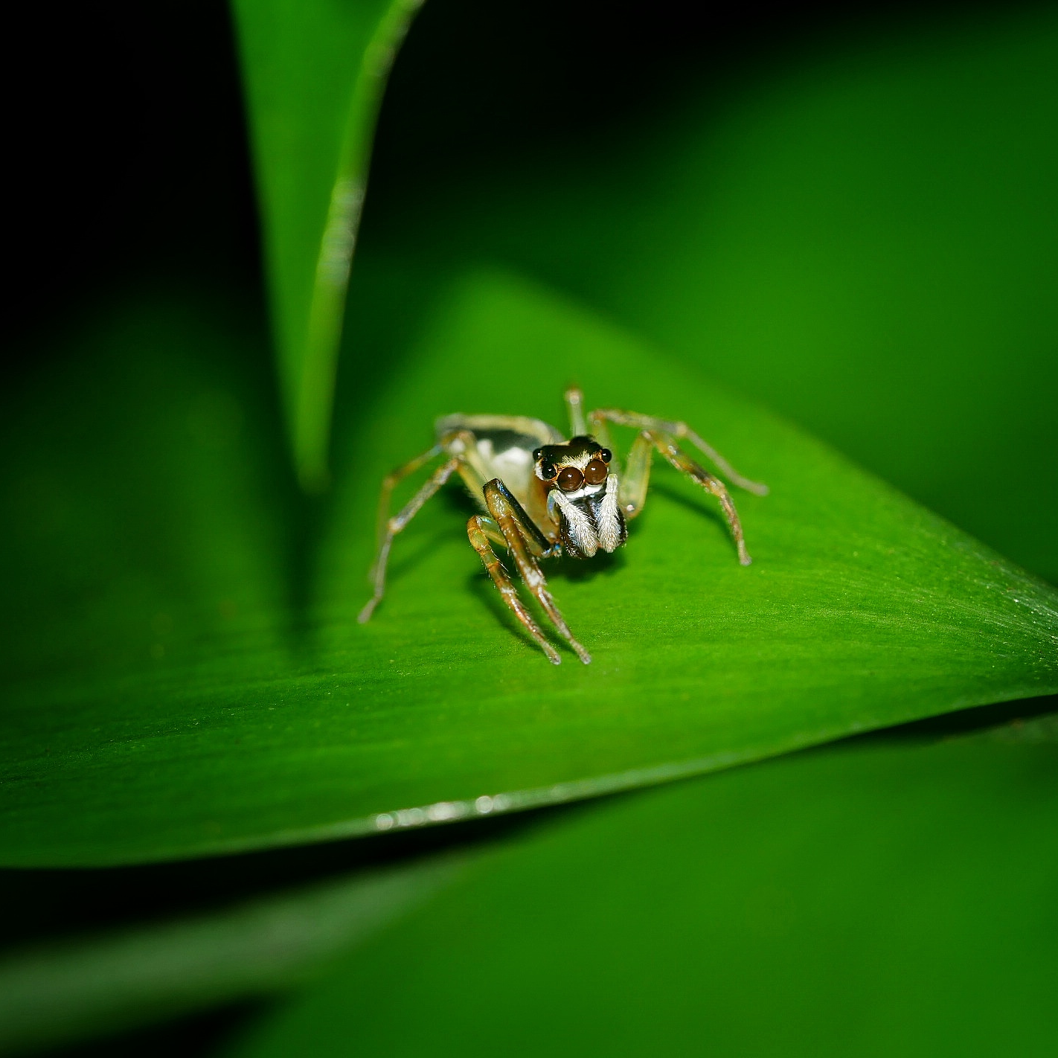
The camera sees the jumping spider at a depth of 4.1 centimeters.
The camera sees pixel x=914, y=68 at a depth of 5.0 centimeters.
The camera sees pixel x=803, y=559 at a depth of 3.1 centimeters.
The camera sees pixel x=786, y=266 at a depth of 4.6 centimeters.
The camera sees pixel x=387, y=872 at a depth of 3.8 centimeters.
